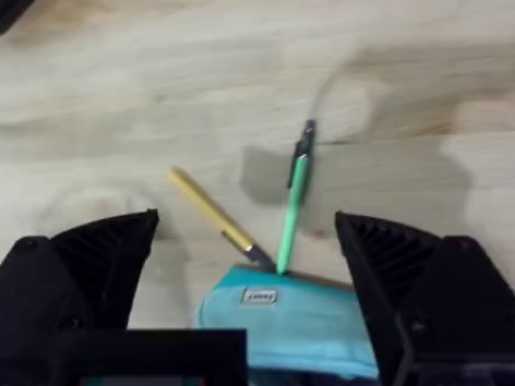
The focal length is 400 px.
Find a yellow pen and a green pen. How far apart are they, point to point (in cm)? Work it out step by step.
Yellow pen: at (235, 233), depth ≈ 38.9 cm
Green pen: at (306, 144), depth ≈ 35.7 cm
Gap across the image ≈ 10.6 cm
Depth gap = 38.9 - 35.7 = 3.2 cm
Total distance = √(gap across the image² + depth gap²) = √(10.6² + 3.2²) = 11.1 cm
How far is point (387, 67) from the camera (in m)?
0.335
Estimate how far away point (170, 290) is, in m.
0.427
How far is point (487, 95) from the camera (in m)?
0.316
